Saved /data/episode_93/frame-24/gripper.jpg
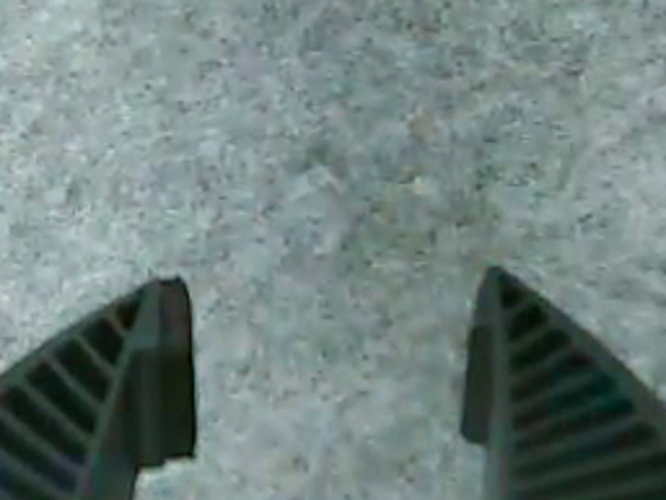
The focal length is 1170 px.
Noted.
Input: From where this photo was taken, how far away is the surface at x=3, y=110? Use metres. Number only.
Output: 0.254
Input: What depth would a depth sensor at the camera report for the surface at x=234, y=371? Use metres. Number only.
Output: 0.251
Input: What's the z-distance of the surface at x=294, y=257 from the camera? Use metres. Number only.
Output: 0.250
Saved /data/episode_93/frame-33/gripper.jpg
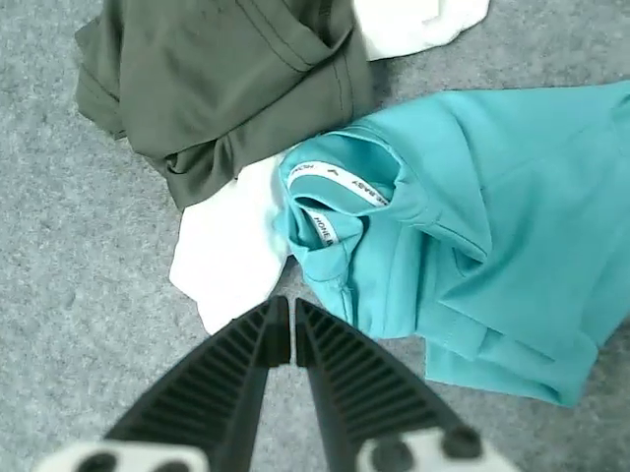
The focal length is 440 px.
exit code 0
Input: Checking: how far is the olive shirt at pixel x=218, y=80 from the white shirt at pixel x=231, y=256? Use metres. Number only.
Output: 0.092
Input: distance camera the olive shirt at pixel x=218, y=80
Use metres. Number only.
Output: 0.219
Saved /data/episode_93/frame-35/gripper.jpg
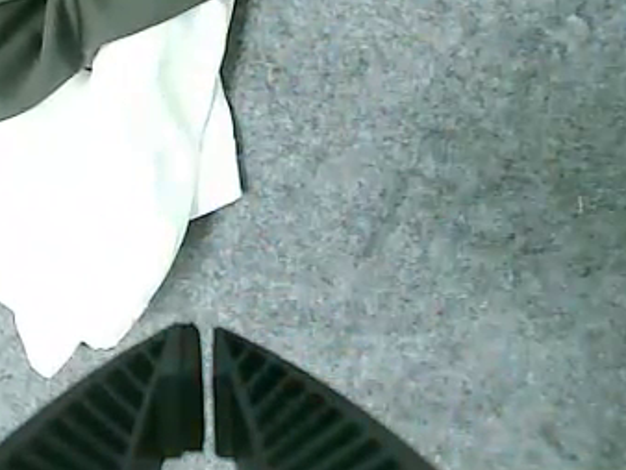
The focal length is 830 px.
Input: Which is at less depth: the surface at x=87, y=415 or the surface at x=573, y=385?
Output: surface at x=87, y=415
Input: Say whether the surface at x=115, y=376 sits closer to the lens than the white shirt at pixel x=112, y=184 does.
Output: Yes.
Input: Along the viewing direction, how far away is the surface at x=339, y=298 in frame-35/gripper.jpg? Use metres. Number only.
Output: 0.262
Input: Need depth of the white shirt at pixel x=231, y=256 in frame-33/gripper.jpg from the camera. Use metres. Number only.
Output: 0.247
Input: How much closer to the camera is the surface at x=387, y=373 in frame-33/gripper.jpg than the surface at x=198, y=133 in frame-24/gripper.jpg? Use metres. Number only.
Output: 0.154
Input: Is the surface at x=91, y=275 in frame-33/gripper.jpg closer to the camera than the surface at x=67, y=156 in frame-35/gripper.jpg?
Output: No.
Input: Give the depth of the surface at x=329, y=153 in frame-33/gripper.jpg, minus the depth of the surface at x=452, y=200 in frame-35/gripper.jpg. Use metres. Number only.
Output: -0.039
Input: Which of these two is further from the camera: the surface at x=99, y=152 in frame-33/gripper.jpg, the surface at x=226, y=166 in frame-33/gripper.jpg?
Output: surface at x=99, y=152 in frame-33/gripper.jpg
